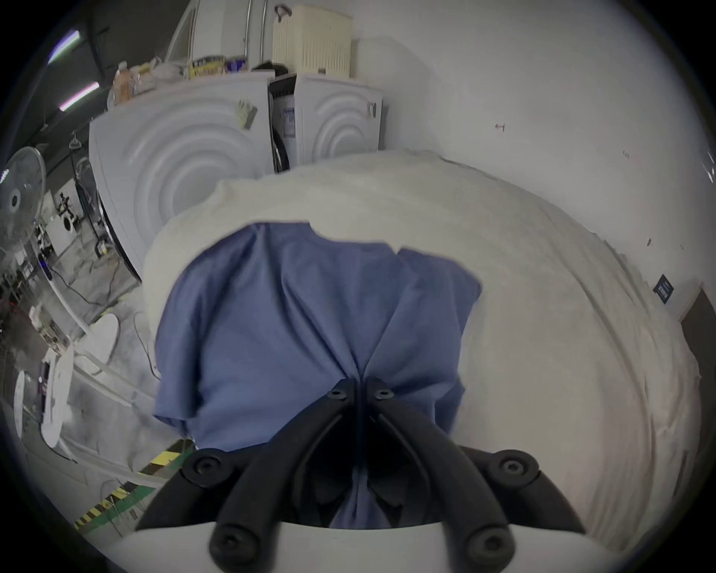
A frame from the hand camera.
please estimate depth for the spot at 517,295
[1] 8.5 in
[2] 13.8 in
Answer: 1
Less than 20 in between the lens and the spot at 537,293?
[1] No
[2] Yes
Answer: 2
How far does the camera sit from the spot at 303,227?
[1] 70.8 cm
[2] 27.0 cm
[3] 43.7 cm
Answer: 2
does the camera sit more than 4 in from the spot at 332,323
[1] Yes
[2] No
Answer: 1
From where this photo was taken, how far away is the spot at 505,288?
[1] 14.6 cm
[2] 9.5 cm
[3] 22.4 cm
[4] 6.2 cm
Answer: 3
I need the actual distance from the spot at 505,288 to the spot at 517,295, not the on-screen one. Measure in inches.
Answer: 0.7 in
